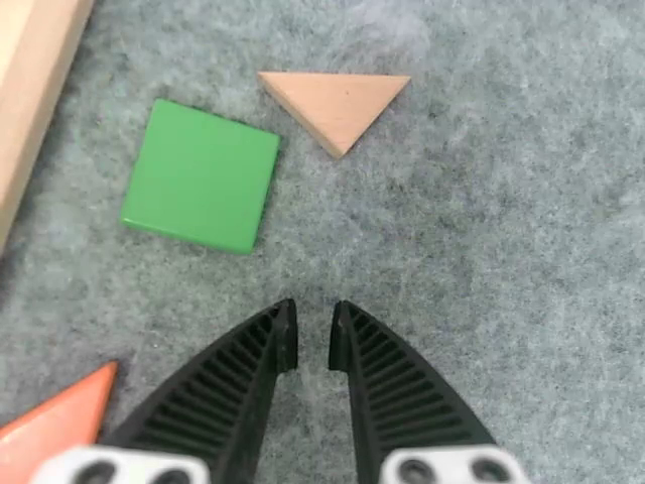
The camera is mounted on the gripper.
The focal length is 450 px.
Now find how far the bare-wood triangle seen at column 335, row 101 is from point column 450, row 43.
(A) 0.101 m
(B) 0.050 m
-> (B)
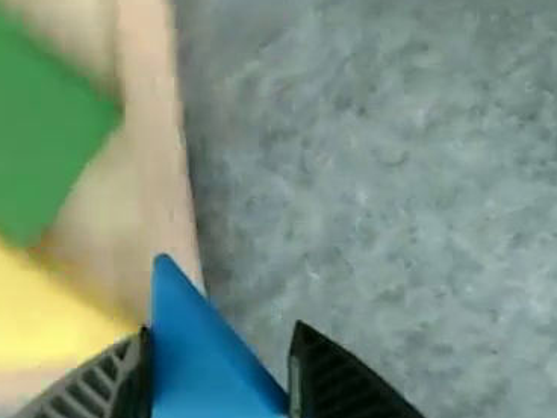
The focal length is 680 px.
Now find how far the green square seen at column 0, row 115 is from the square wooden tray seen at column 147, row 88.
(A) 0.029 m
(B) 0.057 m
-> (A)
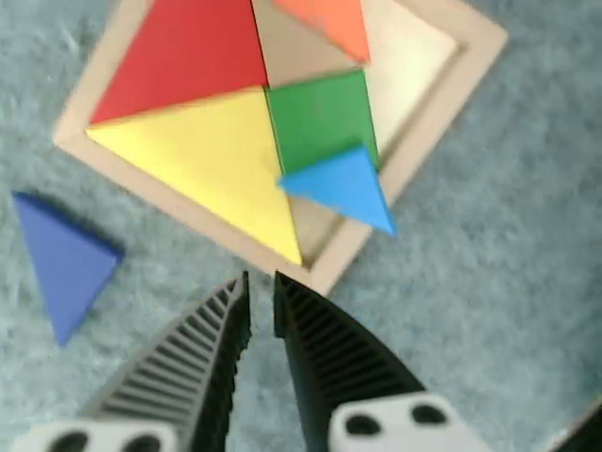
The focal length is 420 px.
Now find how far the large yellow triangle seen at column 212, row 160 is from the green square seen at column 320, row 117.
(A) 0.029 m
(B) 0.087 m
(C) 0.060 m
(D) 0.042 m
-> (D)
